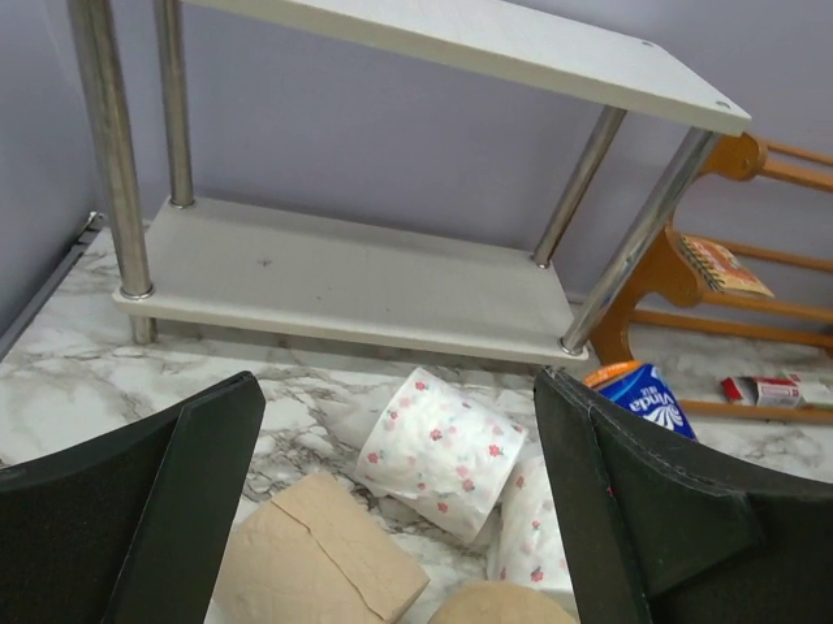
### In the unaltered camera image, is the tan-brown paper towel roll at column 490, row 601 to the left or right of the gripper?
Right

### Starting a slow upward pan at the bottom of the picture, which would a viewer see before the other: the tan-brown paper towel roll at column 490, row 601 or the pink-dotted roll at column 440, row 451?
The tan-brown paper towel roll

